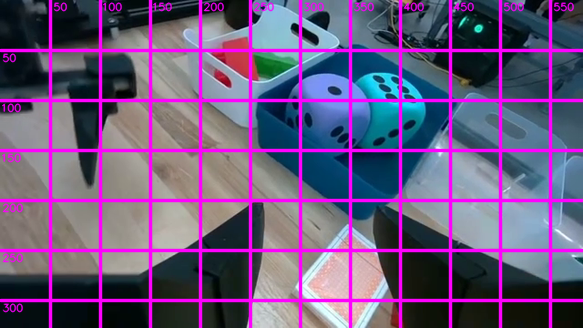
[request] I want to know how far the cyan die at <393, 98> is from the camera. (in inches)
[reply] Approximately 14.2 in.
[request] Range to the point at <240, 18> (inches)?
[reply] About 21.2 in.
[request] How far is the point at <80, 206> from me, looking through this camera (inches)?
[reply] 11.1 in from the camera.
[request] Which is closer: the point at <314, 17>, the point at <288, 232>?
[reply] That's the point at <288, 232>.
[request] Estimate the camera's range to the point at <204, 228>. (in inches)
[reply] Approximately 11.7 in.
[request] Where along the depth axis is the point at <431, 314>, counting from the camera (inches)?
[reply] Somewhere near 2.8 in.
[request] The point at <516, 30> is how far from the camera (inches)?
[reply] Around 88.5 in.
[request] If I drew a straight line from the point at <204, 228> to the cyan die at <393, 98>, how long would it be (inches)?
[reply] Just about 10.4 in.
